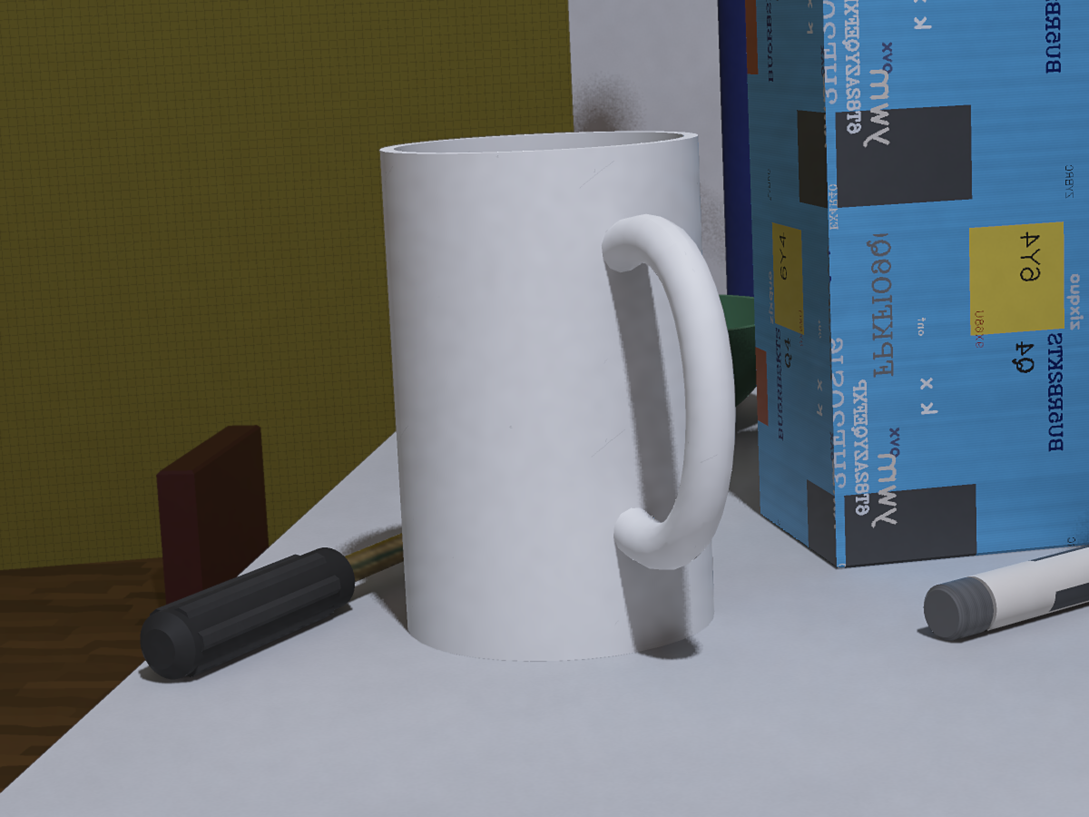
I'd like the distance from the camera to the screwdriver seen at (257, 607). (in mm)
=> 487 millimeters
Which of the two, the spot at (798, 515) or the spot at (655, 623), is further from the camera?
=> the spot at (798, 515)
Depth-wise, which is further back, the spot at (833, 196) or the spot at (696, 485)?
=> the spot at (833, 196)
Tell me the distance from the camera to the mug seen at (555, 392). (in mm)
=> 465 millimeters
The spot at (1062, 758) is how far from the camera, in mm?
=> 399 millimeters
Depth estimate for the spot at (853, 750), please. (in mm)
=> 409 millimeters
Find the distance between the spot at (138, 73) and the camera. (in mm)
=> 3235 millimeters
